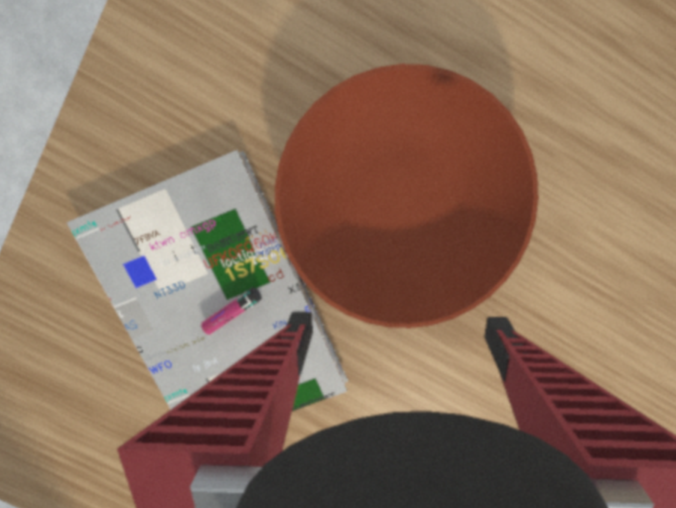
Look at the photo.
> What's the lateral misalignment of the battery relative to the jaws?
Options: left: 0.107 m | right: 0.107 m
left: 0.107 m
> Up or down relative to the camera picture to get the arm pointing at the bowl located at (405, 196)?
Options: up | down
up
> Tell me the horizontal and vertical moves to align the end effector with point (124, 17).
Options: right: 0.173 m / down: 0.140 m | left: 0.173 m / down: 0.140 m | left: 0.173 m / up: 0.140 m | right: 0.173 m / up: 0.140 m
left: 0.173 m / up: 0.140 m
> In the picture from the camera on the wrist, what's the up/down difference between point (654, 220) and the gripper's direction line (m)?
up: 0.011 m
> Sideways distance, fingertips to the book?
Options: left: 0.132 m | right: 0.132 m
left: 0.132 m
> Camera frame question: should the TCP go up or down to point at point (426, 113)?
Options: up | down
up
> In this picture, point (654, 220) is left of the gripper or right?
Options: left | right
right
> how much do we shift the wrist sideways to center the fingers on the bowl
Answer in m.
right: 0.009 m
